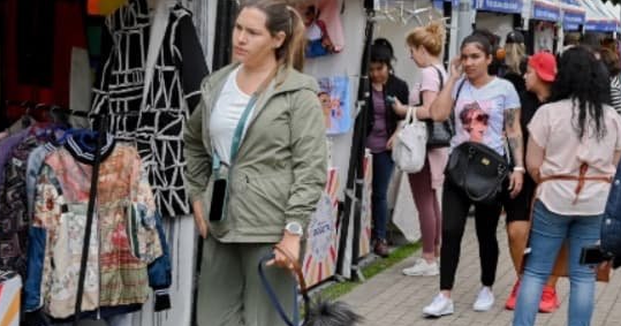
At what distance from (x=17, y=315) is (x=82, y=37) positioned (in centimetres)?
222

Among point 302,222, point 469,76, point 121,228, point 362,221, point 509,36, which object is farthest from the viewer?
point 509,36

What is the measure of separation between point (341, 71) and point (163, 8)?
2.60 m

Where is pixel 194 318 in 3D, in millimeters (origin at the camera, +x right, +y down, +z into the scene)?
(-635, 851, 6120)

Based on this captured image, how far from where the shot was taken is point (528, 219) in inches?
291

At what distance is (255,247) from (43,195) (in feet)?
4.56

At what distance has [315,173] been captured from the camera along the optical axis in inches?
174

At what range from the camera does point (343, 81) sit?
8.09 metres

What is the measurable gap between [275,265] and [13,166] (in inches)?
69.9

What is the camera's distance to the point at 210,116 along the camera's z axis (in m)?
4.55

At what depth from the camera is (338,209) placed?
8298 mm

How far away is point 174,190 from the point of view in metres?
5.93

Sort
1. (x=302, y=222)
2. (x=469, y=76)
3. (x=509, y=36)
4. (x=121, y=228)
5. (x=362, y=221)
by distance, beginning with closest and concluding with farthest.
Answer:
(x=302, y=222), (x=121, y=228), (x=469, y=76), (x=362, y=221), (x=509, y=36)

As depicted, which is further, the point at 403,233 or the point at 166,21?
the point at 403,233

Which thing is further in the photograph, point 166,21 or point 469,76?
point 469,76

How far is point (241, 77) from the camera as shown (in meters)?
4.54

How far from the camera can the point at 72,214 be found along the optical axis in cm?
544

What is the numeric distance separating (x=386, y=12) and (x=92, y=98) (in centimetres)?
435

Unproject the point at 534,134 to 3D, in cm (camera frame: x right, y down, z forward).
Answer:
(127, -16, 631)

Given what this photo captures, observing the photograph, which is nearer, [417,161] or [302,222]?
[302,222]

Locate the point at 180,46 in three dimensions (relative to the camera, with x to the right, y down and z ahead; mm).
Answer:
(-667, -597, 5800)

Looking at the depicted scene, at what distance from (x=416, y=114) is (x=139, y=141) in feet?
9.53

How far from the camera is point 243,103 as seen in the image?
4.46 metres
